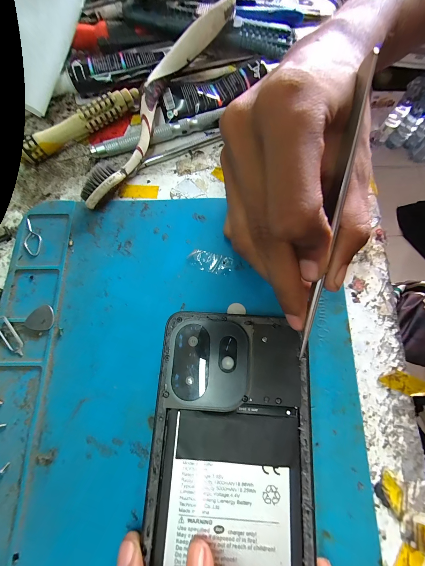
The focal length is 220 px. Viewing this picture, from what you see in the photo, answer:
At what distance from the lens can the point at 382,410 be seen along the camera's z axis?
112 millimetres

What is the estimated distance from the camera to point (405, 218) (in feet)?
3.372

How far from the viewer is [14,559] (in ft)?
0.338

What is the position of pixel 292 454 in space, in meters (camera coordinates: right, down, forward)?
(0.037, 0.079, 0.102)

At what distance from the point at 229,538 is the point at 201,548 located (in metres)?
0.012

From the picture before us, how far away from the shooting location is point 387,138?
44.83 inches

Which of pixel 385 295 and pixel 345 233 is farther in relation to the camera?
pixel 385 295

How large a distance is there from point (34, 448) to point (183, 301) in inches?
4.05

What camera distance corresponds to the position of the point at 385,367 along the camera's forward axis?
0.117m

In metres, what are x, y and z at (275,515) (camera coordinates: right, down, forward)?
(0.027, 0.101, 0.096)

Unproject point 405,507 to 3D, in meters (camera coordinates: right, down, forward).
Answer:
(0.090, 0.106, 0.102)

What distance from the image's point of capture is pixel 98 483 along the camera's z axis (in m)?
0.109

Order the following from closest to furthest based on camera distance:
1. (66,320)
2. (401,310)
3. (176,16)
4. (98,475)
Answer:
(98,475), (66,320), (176,16), (401,310)

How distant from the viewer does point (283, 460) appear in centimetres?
10.1

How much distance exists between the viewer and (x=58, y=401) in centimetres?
11.9

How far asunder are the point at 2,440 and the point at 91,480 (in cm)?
5.0

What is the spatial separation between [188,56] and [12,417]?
24.0 cm

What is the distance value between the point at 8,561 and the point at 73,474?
0.041 m

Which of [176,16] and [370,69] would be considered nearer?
[370,69]

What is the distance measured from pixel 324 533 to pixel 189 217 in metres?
0.175

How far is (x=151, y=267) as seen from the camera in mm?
138

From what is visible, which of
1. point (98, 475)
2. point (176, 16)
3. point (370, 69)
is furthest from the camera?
point (176, 16)

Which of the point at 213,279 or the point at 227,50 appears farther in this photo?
the point at 227,50
